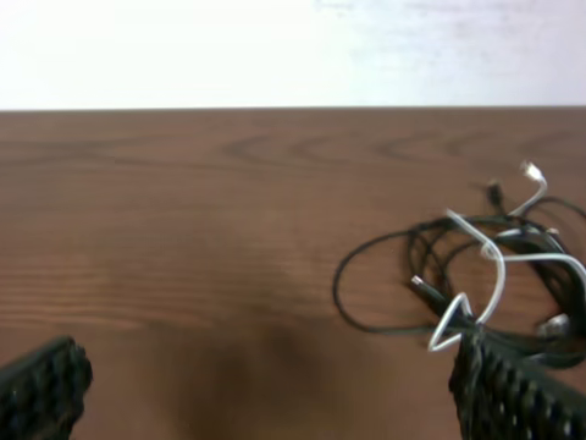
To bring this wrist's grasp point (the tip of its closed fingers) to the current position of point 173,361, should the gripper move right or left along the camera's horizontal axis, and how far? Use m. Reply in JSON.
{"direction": "left", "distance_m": 0.092}

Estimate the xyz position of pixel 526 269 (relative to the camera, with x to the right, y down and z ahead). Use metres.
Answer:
(0.230, 0.049, 0.400)

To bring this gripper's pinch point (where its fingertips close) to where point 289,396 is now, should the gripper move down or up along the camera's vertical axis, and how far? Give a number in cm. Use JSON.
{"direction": "down", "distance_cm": 10.2}

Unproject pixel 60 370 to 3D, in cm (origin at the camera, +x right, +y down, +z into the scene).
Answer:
(-5.1, 3.3, 8.3)

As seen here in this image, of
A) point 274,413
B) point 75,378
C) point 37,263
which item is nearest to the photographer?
point 75,378

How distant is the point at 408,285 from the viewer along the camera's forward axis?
38.1 centimetres

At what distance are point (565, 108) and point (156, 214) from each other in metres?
0.611

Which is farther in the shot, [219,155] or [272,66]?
[272,66]

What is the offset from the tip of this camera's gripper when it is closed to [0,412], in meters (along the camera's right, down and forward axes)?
(-0.044, -0.001, -0.030)

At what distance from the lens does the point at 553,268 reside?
15.42 inches

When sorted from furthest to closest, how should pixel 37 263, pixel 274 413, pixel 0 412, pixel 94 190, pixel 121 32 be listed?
pixel 121 32
pixel 94 190
pixel 37 263
pixel 274 413
pixel 0 412

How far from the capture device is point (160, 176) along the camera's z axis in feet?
1.536

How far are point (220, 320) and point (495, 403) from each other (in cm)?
28.8

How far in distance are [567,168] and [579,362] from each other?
27.7 centimetres

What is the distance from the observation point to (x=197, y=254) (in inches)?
15.47

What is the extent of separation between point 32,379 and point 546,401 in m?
0.093

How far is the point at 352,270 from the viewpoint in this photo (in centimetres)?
38.9

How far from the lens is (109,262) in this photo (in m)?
0.380

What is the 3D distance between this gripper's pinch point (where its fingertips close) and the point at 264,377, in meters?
0.238

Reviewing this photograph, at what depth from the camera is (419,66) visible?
56.1cm

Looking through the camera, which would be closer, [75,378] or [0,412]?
[0,412]

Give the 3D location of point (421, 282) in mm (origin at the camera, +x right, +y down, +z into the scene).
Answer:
(117, 57, 366)

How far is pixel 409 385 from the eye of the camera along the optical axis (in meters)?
0.317

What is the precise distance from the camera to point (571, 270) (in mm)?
369

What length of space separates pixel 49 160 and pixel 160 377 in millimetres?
328

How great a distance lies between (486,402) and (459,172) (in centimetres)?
45.4

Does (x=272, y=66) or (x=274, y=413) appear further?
(x=272, y=66)
